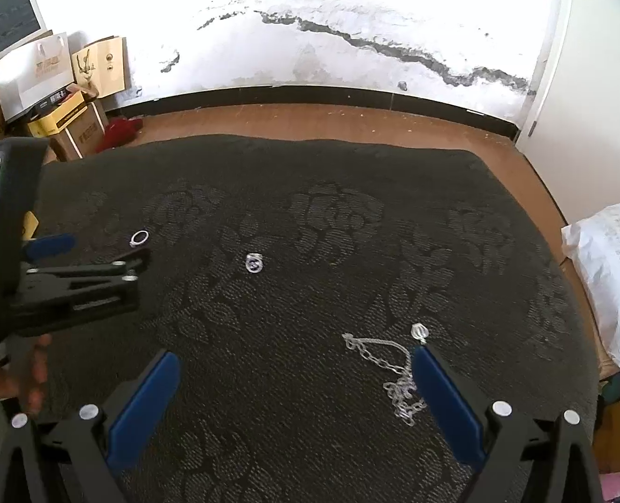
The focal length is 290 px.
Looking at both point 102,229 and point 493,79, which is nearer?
point 102,229

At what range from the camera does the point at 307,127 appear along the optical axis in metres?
1.217

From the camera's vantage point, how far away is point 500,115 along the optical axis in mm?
1236

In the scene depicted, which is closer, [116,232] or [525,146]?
[116,232]

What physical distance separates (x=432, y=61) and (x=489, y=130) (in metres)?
0.533

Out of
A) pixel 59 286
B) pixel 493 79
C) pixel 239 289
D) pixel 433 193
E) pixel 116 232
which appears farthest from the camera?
pixel 493 79

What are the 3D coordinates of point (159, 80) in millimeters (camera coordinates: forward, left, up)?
(1215, 810, 969)

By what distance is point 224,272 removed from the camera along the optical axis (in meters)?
0.231

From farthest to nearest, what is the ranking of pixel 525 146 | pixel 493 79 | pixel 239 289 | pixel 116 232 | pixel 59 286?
1. pixel 525 146
2. pixel 493 79
3. pixel 116 232
4. pixel 239 289
5. pixel 59 286

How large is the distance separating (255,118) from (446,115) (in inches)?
39.71

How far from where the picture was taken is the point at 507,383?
17.1 centimetres

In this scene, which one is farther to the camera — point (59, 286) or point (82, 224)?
point (82, 224)

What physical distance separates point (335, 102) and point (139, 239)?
137.1cm

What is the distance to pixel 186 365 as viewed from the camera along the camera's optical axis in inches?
7.17

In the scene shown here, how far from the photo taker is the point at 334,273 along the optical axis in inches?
9.15

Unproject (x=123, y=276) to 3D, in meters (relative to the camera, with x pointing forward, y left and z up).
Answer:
(0.144, 0.111, -0.013)

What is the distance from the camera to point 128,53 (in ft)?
3.425

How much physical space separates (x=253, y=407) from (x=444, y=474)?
144mm

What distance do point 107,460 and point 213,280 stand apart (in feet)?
0.612

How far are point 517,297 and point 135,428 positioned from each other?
297mm

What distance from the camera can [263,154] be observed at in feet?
1.093

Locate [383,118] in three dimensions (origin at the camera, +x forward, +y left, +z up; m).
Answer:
(1.296, -0.372, 0.670)

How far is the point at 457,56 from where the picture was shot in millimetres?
1046
